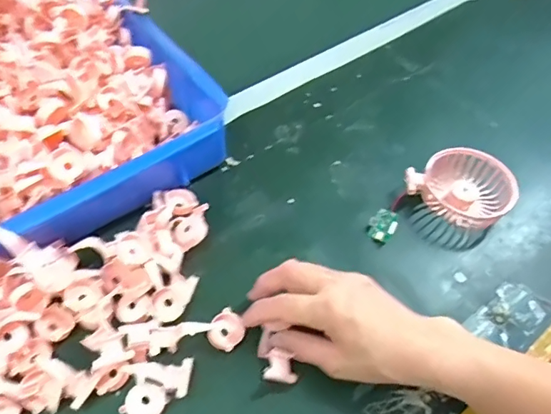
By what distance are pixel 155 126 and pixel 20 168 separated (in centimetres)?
14.8

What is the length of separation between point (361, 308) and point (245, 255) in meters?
0.14

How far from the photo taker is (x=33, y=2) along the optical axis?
0.53 m

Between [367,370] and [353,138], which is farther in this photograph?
[353,138]

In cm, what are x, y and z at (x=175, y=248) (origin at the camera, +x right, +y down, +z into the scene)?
(-8.8, 3.6, 43.0)

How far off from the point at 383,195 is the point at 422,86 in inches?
6.15

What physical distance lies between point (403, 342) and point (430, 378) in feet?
0.11

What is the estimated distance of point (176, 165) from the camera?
47.6 cm

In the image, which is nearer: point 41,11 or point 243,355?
point 243,355

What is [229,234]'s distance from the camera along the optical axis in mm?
477

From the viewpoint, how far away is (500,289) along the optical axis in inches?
18.03

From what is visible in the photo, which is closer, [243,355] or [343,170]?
[243,355]

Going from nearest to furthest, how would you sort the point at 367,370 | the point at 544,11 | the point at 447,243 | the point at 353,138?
the point at 367,370, the point at 447,243, the point at 353,138, the point at 544,11

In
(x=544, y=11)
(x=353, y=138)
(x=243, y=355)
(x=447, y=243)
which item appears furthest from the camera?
(x=544, y=11)

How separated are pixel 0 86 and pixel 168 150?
0.520 feet

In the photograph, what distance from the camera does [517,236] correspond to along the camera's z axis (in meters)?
0.50

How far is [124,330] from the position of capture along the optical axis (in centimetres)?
39.4

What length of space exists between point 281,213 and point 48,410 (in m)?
0.26

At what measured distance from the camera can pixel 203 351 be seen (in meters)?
0.40

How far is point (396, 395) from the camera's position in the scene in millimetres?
397

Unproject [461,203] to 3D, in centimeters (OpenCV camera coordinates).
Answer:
(18.8, -0.3, 49.4)

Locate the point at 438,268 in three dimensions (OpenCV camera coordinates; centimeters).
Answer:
(15.8, 5.9, 47.4)

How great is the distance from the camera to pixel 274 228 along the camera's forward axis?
48.3 cm
